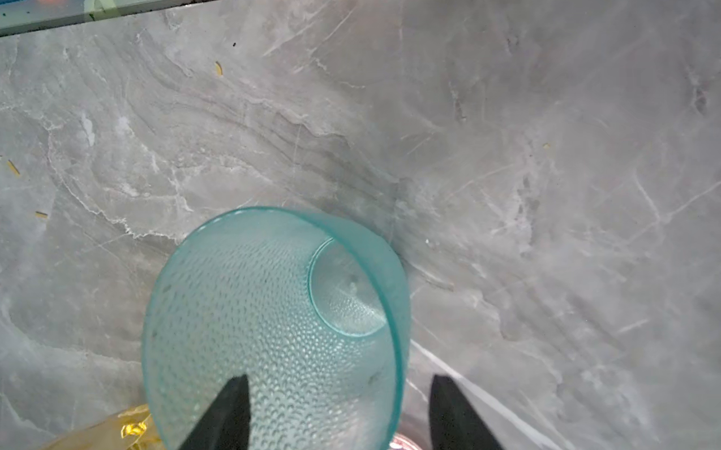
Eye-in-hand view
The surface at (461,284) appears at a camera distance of 210 millimeters.
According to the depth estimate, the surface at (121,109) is 253 millimeters from the camera.
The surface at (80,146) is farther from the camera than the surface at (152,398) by 147 millimeters.
